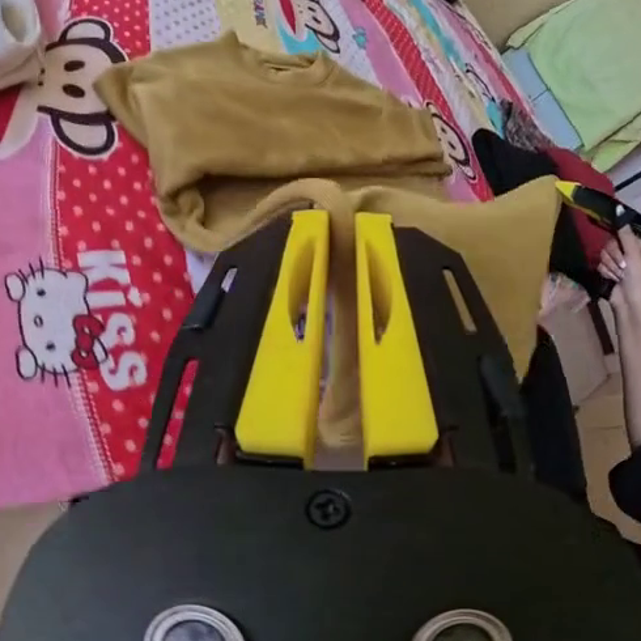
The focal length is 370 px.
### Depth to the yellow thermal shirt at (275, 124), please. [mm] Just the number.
371

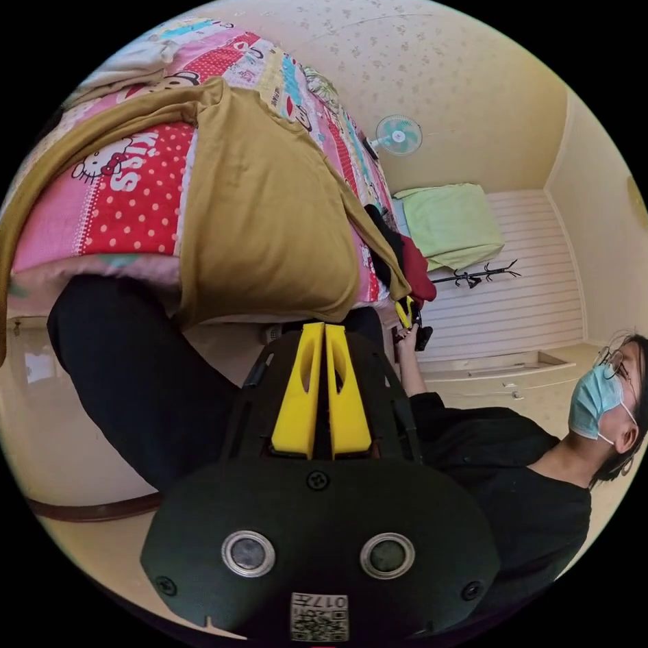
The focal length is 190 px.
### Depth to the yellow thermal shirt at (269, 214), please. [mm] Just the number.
279

